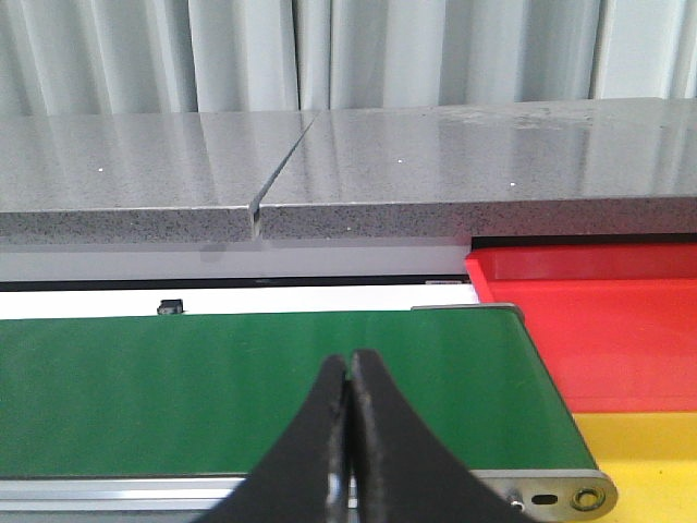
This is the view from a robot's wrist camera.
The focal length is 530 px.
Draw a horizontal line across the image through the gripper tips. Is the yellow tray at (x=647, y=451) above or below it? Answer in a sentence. The yellow tray at (x=647, y=451) appears below the gripper tips in the image.
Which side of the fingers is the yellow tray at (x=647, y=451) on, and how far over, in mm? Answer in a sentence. Measured left/right from the fingertips, the yellow tray at (x=647, y=451) sits 184 mm right.
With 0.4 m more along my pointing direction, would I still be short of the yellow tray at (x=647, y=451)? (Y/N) N.
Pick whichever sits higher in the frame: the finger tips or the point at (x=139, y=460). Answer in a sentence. In the frame, the finger tips appear higher than the point at (x=139, y=460).
